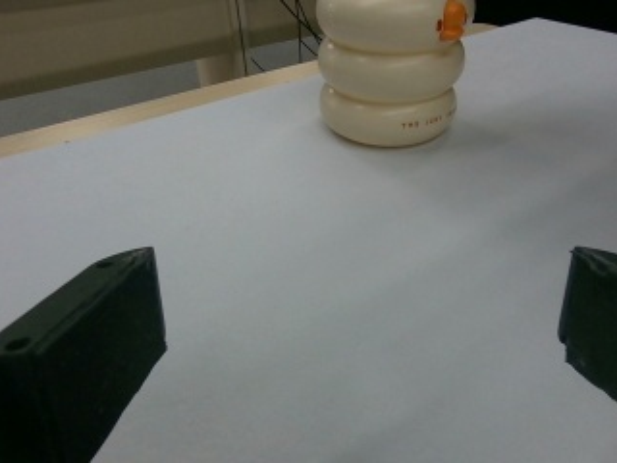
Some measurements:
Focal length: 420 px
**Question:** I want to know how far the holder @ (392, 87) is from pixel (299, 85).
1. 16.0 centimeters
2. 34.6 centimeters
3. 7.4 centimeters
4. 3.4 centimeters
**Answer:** 1. 16.0 centimeters

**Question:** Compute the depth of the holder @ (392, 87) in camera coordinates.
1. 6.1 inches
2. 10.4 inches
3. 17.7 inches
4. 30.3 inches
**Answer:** 2. 10.4 inches

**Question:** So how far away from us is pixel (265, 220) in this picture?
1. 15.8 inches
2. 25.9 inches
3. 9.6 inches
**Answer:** 3. 9.6 inches

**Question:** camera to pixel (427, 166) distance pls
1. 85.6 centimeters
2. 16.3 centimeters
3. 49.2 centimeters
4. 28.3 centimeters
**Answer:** 4. 28.3 centimeters

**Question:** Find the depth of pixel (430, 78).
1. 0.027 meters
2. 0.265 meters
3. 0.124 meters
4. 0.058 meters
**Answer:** 2. 0.265 meters

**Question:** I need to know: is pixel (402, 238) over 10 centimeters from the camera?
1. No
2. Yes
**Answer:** 2. Yes

